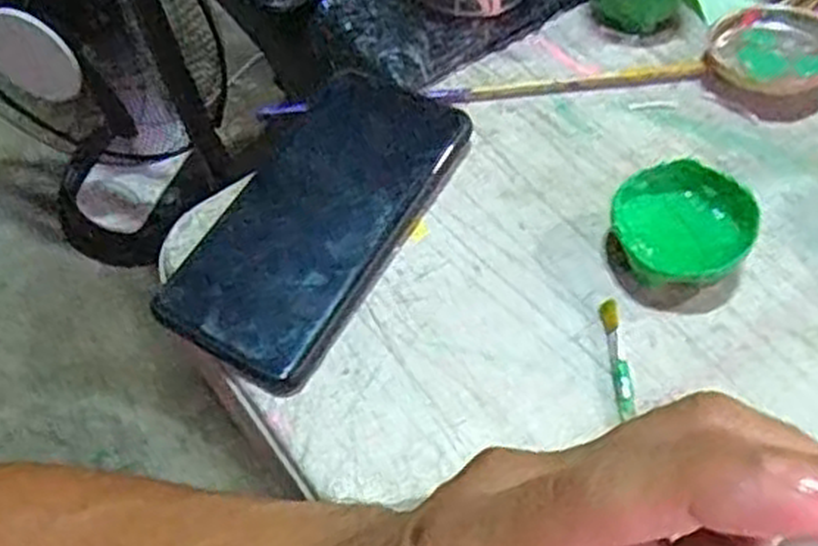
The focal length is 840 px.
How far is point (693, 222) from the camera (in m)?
0.340
